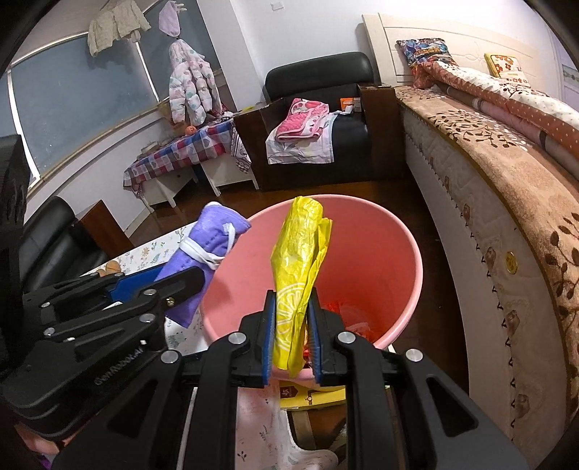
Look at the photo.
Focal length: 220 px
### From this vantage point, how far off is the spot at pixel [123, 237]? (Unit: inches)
40.0 inches.

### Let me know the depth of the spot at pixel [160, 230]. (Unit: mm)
1600 millimetres.

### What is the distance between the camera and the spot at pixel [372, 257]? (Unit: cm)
28.4 centimetres.

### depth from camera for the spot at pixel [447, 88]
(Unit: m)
0.740 metres.

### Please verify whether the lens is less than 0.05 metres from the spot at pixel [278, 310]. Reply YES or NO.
NO.

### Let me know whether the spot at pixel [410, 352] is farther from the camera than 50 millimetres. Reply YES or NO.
YES.

